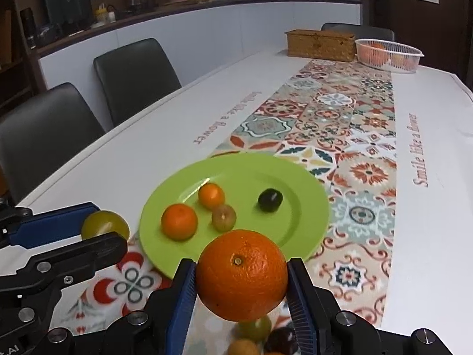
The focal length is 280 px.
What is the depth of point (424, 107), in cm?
54.1
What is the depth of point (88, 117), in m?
0.82
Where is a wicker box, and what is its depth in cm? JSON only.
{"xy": [331, 45], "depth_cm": 86.7}
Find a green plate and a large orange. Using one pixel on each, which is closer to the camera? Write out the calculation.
Green plate: at (298, 226), depth ≈ 28.7 cm
Large orange: at (240, 267), depth ≈ 9.8 cm
Comparison: 9.8 < 28.7
Answer: large orange
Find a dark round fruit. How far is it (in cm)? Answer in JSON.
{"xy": [271, 198], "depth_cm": 31.0}
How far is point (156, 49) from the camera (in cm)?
110.9
